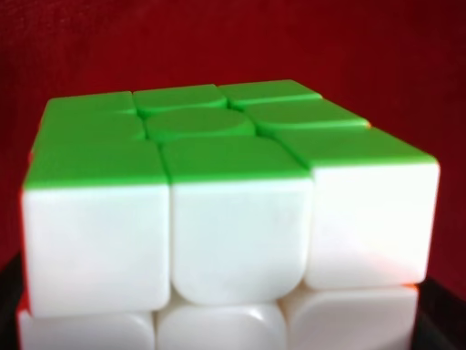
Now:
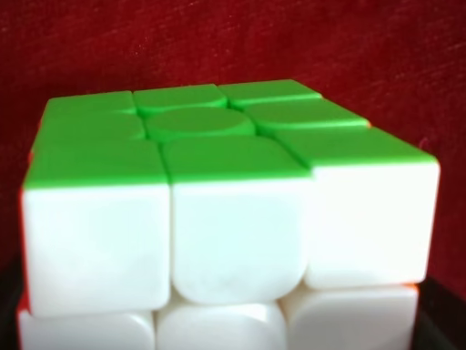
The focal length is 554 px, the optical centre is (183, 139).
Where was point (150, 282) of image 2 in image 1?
moved
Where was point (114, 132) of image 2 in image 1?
moved
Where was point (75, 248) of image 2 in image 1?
moved
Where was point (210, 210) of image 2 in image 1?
moved
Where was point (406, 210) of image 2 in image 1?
moved
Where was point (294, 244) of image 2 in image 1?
moved
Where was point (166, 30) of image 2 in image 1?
out of view
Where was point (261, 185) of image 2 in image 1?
moved
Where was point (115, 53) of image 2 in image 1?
out of view
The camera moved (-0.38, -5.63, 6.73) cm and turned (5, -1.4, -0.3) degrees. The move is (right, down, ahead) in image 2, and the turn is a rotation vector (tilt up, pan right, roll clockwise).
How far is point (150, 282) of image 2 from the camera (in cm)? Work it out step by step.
Match in image 1: it moved, so can't triangulate
Depth ≈ 7.1 cm
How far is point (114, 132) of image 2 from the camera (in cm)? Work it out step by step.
Match in image 1: it moved, so can't triangulate
Depth ≈ 8.7 cm
